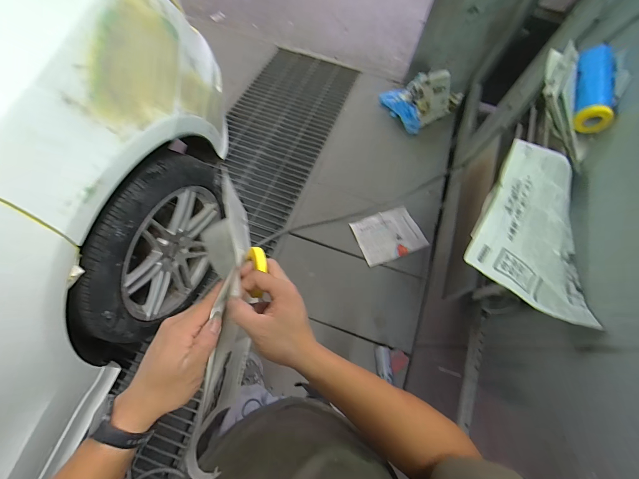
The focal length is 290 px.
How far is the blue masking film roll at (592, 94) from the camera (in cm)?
67.1
